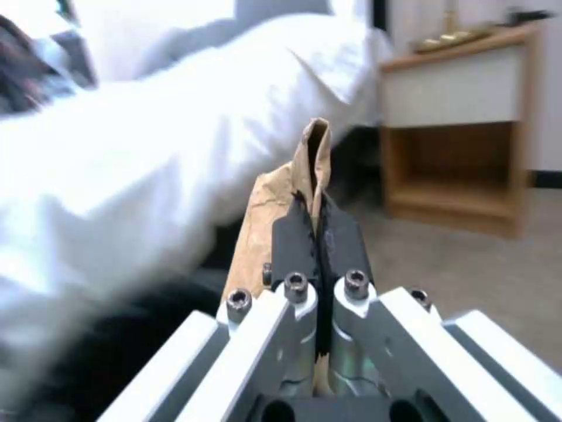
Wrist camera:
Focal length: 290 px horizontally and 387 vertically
Q1. What's the straight distance from pixel <200, 193> over to pixel <50, 281>?
A) 61.9 centimeters
B) 38.0 centimeters
C) 14.3 centimeters
D) 23.3 centimeters
A1. D) 23.3 centimeters

Q2. what is distance of pixel <344, 147> to the camera
A) 100.0 centimeters
B) 21.1 centimeters
C) 35.5 centimeters
D) 59.6 centimeters
A2. A) 100.0 centimeters

Q3. distance camera pixel <200, 193>
A) 8.3 centimeters
B) 15.3 centimeters
C) 51.5 centimeters
D) 28.0 centimeters
A3. C) 51.5 centimeters

Q4. What's nearer the camera in this picture, pixel <454, 194> or pixel <489, 57>?
A) pixel <454, 194>
B) pixel <489, 57>
A4. B) pixel <489, 57>

Q5. Camera distance of pixel <50, 281>?
A) 59.8 centimeters
B) 36.9 centimeters
A5. B) 36.9 centimeters

Q6. Is it pixel <391, 274> or pixel <385, 51> that's farther from the camera?
A) pixel <385, 51>
B) pixel <391, 274>
A6. A) pixel <385, 51>

